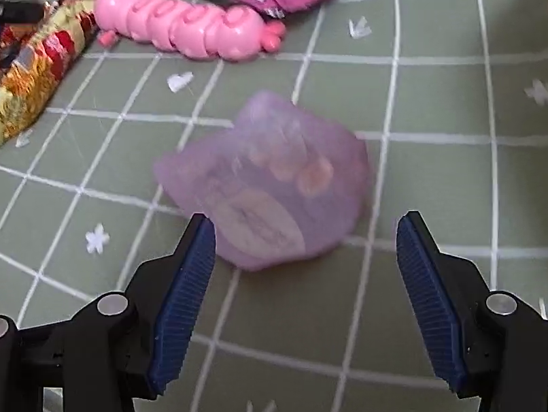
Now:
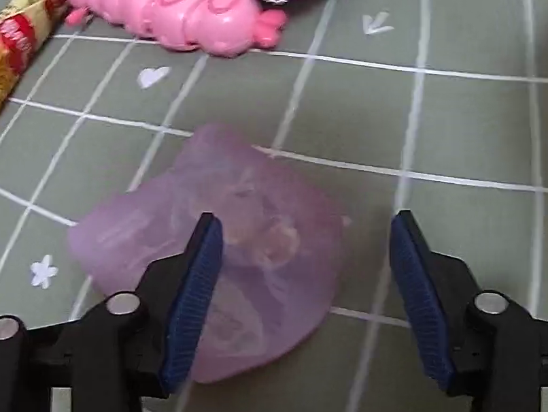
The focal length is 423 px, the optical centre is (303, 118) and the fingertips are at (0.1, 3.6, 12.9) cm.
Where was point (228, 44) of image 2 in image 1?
[242, 51]
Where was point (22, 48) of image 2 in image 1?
[63, 59]
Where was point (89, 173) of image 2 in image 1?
[130, 161]
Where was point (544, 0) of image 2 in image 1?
out of view
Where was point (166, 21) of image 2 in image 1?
[190, 35]
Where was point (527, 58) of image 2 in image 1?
[481, 44]
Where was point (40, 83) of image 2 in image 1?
[78, 95]
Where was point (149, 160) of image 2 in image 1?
[183, 144]
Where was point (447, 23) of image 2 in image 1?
[415, 22]
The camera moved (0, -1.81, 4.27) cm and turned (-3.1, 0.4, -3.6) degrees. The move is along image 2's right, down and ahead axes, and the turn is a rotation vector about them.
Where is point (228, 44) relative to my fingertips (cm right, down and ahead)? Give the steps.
Same point in image 1: (242, 51)
Lens distortion: small
With the camera's turn undone = (242, 51) rotated by (3.1, -0.4, 3.6) degrees = (243, 23)
Disparity in y = 23 − 44 = -21 px
Pixels from centre = 23 − 118 = -95 px
Depth = (focal length × move down − pixels from centre × move ahead) / disparity = (423 × (-1.81) − (-95) × 4.27) / (-21) = (-765.63 − (-405.65)) / (-21) = -359.98 / (-21) = 17.1 cm
Right of the camera = (x − centre x) × depth / focal length = (228 − 303) × 17.1 / 423 = -3.0 cm
Down from the camera = (y − centre y) × depth / focal length = (44 − 118) × 17.1 / 423 = -3.0 cm
Offset = (right, down, depth) − fingertips = (-3.0, -3.0, 17.1) − (0.1, 3.6, 12.9) = (-3.1, -6.6, 4.2) cm
Between the fingers? no
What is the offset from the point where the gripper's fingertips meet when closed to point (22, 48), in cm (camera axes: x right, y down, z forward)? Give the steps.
Same point in image 1: (63, 59)
Lens distortion: too large to triangulate
Depth by eye ≈ 19.3 cm
Right of the camera ≈ -15.5 cm
Down from the camera ≈ -3.9 cm
Offset = (right, down, depth) − fingertips = (-15.5, -3.9, 19.3) − (0.1, 3.6, 12.9) = (-15.6, -7.5, 6.4) cm
Between the fingers? no
